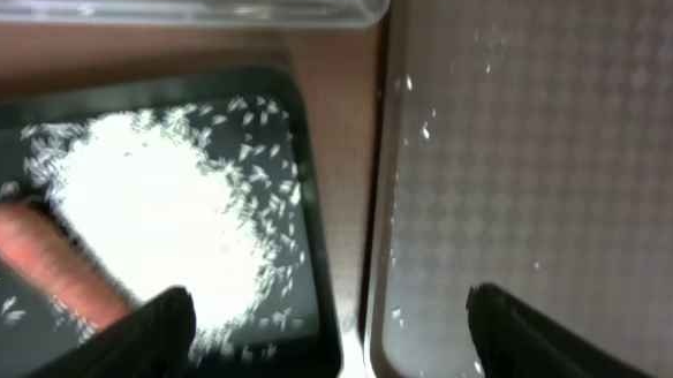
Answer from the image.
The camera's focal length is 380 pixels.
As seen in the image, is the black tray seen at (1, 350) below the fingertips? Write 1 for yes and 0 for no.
1
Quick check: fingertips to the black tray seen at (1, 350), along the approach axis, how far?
approximately 85 mm
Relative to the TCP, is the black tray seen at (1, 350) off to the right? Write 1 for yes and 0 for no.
0
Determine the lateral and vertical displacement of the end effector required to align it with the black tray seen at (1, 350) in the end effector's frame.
left by 201 mm, then down by 128 mm
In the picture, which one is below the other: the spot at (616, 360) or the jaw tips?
the spot at (616, 360)
